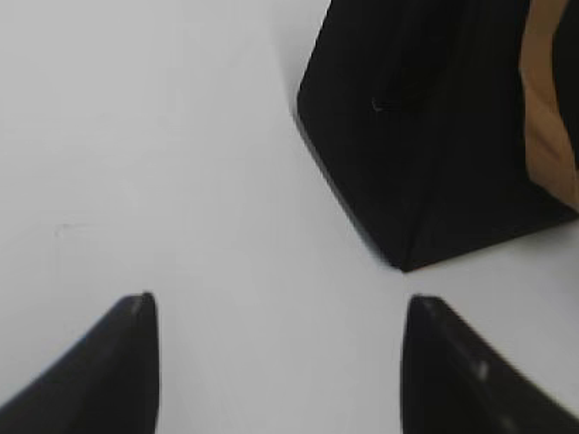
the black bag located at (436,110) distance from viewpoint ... 33.6 centimetres
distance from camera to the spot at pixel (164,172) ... 47.1 centimetres
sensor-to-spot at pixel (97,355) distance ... 9.6 centimetres
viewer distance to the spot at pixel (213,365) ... 38.7 centimetres
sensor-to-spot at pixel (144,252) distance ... 43.0 centimetres
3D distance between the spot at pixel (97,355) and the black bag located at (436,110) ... 26.9 centimetres
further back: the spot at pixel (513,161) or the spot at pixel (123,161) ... The spot at pixel (123,161)
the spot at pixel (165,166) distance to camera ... 47.4 centimetres
